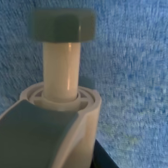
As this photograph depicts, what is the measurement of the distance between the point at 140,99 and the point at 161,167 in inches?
2.42

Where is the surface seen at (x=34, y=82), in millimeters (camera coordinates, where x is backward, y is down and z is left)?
(-111, -1, 32)

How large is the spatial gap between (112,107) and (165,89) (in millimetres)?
32

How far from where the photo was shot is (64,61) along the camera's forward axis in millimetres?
76

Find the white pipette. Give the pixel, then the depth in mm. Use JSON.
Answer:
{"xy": [64, 74], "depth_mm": 79}

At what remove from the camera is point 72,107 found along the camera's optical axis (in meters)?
0.084

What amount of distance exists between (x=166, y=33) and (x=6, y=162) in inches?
3.89

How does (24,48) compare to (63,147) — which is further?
(24,48)

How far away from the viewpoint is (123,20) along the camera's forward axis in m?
0.098

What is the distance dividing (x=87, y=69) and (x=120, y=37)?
26mm

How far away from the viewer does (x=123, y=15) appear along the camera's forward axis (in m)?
0.097

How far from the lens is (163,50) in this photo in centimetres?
10.5

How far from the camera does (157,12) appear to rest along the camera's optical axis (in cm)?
9.7

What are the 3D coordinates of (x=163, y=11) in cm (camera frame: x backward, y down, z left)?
(-9.7, -3.7, -4.0)

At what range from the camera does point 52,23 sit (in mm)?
70

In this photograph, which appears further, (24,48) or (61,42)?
(24,48)

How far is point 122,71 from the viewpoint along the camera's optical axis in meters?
0.110

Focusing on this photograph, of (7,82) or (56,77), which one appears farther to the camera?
(7,82)
